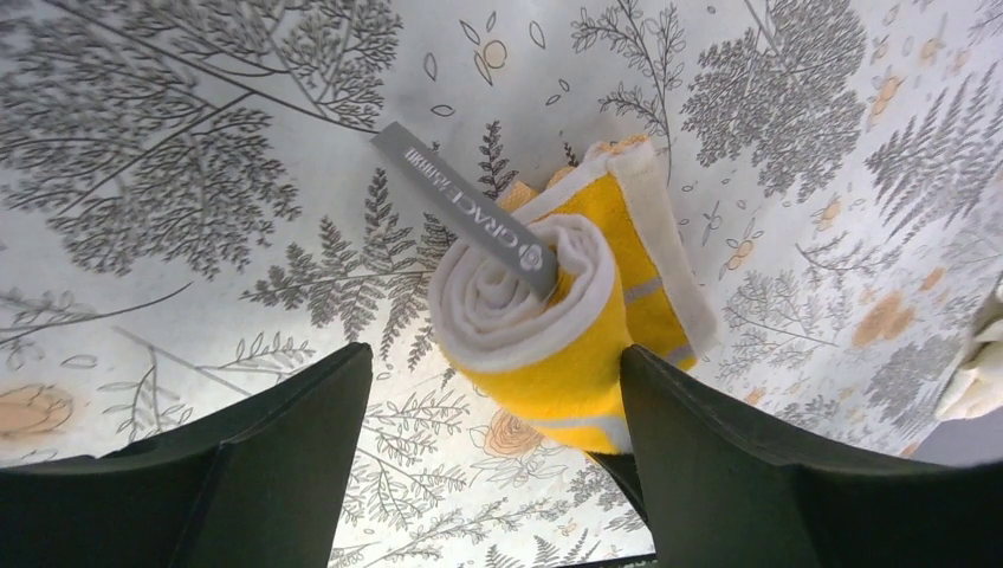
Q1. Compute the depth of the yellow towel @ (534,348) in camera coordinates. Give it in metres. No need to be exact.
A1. 0.13

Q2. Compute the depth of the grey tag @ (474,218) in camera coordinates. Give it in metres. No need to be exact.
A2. 0.13

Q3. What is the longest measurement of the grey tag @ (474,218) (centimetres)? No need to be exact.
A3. 6

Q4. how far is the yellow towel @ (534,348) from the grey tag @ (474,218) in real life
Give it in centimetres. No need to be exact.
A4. 4

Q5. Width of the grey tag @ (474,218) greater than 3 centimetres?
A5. no

